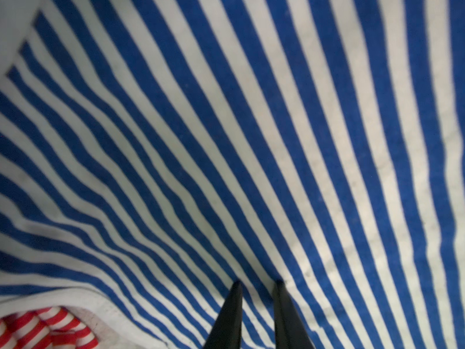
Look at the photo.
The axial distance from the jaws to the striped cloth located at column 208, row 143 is 8 mm.
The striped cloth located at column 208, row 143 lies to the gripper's left.
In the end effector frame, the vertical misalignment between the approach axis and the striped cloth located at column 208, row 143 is 66 mm up.
